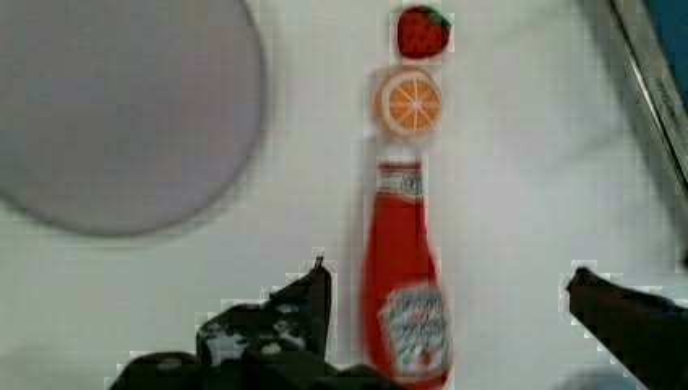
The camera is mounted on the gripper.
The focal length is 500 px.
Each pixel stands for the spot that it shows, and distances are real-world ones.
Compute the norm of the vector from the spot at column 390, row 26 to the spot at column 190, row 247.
24.4 cm
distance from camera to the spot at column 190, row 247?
41.5 cm
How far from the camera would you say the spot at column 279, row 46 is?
41.1 cm
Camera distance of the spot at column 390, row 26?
40.8 cm
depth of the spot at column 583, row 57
39.1 cm
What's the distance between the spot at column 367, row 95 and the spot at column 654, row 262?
25.4 cm
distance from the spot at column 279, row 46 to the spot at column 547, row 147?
22.8 cm
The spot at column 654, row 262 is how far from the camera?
37.9 cm
